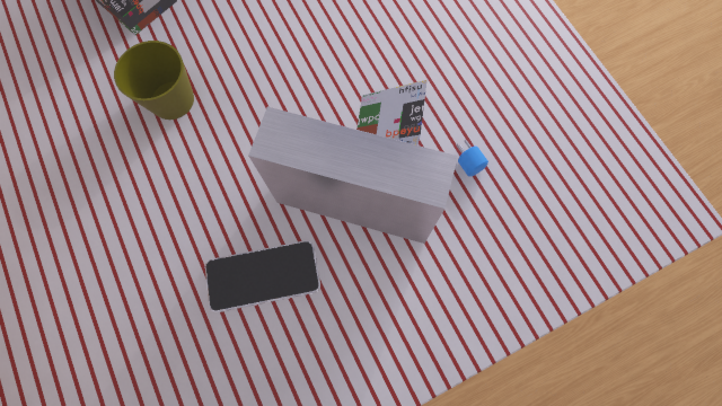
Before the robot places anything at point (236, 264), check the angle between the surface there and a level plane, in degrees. 0
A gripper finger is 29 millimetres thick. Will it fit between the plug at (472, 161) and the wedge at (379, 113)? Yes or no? Yes.
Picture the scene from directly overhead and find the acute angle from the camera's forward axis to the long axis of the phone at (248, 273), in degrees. 80
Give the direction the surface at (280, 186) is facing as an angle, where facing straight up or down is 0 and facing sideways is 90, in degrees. 90
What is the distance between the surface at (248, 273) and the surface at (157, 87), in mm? 318
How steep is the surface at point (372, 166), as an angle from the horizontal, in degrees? 0
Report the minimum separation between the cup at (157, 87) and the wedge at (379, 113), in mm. 242
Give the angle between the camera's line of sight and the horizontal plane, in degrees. 73
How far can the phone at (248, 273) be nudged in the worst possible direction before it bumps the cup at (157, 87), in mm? 217
